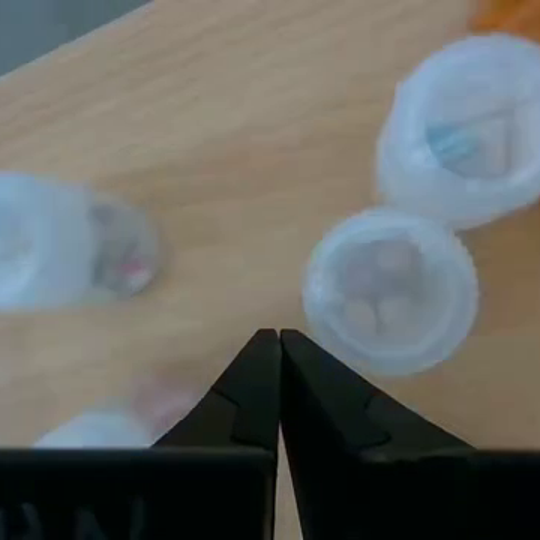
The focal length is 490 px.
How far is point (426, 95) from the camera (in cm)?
9.2
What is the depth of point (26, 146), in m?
0.17
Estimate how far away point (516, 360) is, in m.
0.14
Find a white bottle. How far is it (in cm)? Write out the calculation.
Pixel: (44, 246)
Edges: (47, 180), (47, 308)
Size in pixels = 308 - 180 = 128 px
Actual size ≈ 3.1 cm
Distance from the camera = focal length × actual size / size in pixels = 490 × 3.1 / 128 = 11.9 cm
